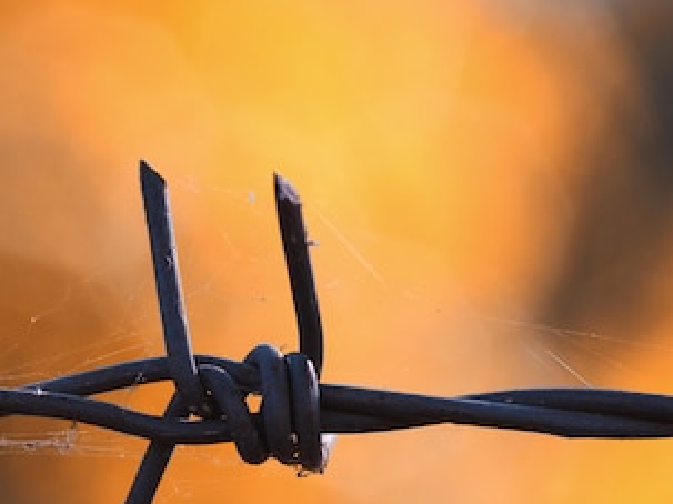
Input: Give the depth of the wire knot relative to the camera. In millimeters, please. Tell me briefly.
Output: 176 mm, roughly.
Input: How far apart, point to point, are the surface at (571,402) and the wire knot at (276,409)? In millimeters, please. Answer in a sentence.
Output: I get 25 mm.
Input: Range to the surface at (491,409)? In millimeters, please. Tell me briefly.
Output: Somewhere near 180 mm.
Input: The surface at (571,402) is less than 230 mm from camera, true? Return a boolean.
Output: true
